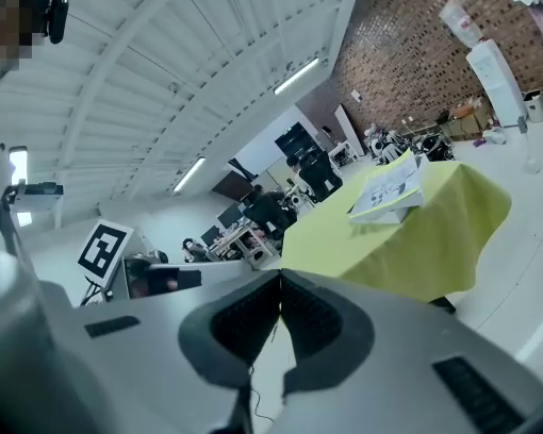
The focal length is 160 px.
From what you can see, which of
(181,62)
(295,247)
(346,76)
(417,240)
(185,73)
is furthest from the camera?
(346,76)

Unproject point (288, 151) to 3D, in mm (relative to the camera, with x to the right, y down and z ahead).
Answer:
(525, -2104, 4876)

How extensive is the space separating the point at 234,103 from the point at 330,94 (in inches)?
124.80

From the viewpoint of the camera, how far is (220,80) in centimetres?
192.8

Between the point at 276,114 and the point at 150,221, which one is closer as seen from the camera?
the point at 150,221

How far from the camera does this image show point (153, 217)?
329.3 cm

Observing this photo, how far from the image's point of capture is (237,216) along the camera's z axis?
11.800ft

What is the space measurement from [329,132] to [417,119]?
319.5 centimetres

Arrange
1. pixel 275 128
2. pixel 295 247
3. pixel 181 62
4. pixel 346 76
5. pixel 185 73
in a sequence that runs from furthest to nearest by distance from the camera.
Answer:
1. pixel 275 128
2. pixel 346 76
3. pixel 185 73
4. pixel 181 62
5. pixel 295 247

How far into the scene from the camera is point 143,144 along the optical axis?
2178 millimetres

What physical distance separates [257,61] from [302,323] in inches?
134.23

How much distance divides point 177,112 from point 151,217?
2369 mm

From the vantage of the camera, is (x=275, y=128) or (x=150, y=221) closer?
(x=150, y=221)

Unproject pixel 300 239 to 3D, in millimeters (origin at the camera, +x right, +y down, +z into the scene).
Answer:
(123, 98, 677)

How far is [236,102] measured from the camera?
115.09 inches

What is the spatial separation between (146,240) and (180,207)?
4.849ft

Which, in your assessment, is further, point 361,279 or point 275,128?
point 275,128

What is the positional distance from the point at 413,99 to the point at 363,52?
1313mm

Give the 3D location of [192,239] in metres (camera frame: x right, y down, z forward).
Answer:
(-1.314, 0.401, 2.564)

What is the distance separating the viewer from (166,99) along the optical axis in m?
1.739

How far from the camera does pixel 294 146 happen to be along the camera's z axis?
483.1 centimetres

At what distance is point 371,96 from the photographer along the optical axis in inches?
102.87

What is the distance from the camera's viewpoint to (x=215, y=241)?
340.8cm
